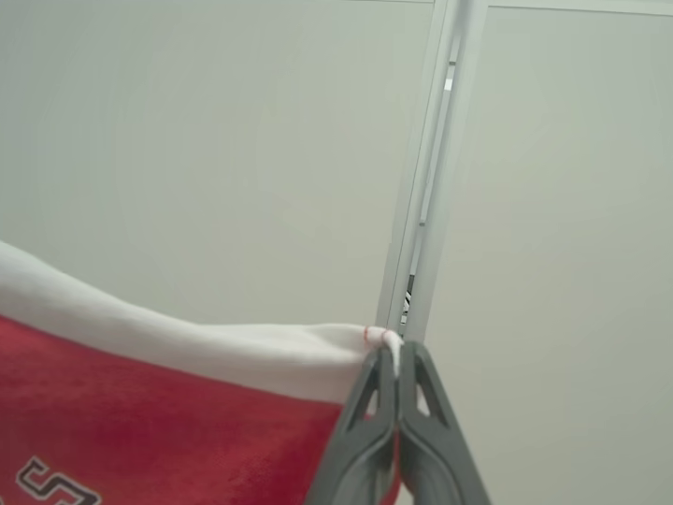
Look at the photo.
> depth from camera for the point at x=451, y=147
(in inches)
Somewhere near 28.0 in.
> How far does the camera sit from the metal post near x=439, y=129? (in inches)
The camera is 28.4 in from the metal post near x=439, y=129.
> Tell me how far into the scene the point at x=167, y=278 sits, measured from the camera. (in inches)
32.9 in.
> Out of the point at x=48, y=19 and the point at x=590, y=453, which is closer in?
Should be the point at x=590, y=453.
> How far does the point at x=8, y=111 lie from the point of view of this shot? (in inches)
Its depth is about 41.5 in.
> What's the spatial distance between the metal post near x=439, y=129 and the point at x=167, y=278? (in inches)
I'd say 20.4 in.
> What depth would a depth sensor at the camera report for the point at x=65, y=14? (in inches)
I'd estimate 41.3 in.
